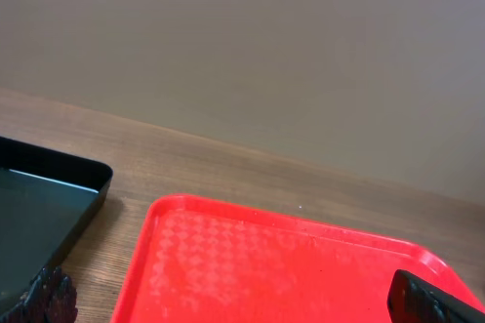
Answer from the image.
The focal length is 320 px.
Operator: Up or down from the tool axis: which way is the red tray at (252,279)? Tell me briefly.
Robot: Move the gripper down.
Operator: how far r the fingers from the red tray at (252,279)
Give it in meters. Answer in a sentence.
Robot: From the end effector fingertips to the red tray at (252,279) it is 0.25 meters.
